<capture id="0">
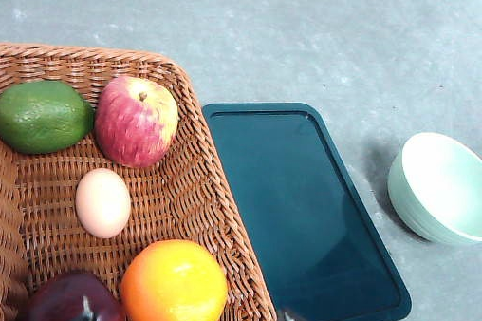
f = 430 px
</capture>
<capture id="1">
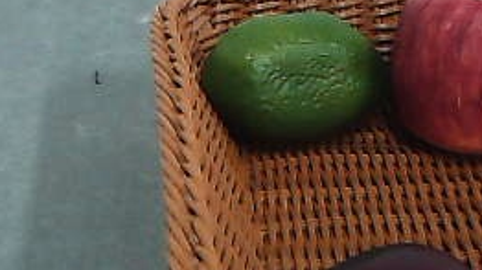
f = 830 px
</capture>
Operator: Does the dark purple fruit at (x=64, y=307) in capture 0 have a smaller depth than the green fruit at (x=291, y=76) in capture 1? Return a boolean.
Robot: True
